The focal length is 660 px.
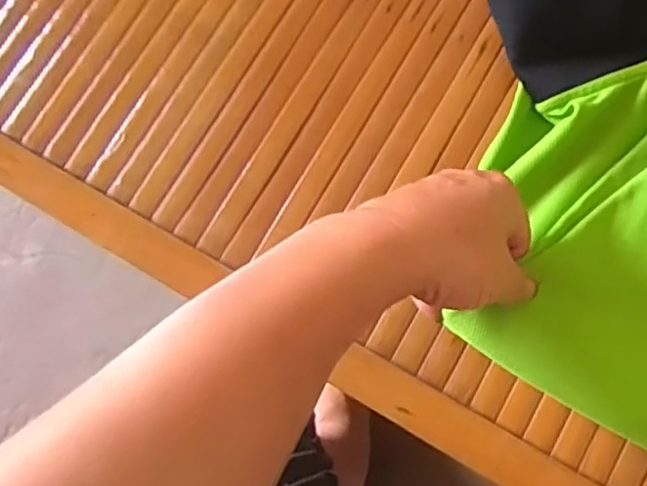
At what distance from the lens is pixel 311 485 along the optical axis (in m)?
0.387

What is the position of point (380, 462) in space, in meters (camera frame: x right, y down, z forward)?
(0.060, 0.203, 0.647)

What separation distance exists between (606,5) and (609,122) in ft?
0.217

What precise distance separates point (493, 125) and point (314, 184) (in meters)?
0.113

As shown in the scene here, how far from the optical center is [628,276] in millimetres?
339

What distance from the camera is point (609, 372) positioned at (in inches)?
13.01

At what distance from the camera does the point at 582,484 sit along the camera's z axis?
342 millimetres

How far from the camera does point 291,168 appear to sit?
1.342 ft

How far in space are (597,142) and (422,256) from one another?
16.2 centimetres

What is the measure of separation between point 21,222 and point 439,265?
0.643 m

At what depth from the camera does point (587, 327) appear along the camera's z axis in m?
0.336

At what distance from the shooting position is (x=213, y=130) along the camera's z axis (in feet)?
1.390

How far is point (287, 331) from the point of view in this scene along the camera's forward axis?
0.238m

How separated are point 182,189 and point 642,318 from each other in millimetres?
276

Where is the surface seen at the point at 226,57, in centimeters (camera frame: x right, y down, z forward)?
(-5.7, -11.8, 42.9)

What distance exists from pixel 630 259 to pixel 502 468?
131 mm

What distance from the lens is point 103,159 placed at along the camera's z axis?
438 mm

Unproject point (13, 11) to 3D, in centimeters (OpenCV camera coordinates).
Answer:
(-19.5, -15.4, 47.4)
